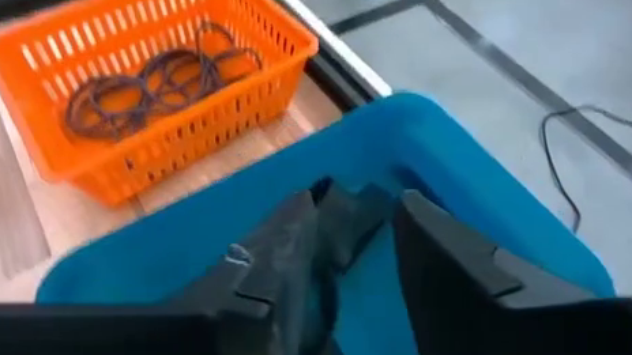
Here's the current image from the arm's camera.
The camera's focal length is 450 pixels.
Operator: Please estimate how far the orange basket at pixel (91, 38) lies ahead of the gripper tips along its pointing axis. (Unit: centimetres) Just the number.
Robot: 17.7
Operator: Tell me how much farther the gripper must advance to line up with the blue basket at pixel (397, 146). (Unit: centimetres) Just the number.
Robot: 12.9
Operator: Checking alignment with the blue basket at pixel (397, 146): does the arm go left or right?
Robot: right
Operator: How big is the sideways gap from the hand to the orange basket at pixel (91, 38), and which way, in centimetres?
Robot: left by 14.9
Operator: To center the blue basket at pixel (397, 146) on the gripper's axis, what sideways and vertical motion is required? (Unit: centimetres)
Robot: right by 3.2; down by 3.4
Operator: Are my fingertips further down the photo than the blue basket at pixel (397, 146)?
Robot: yes
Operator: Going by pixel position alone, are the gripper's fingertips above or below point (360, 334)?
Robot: above
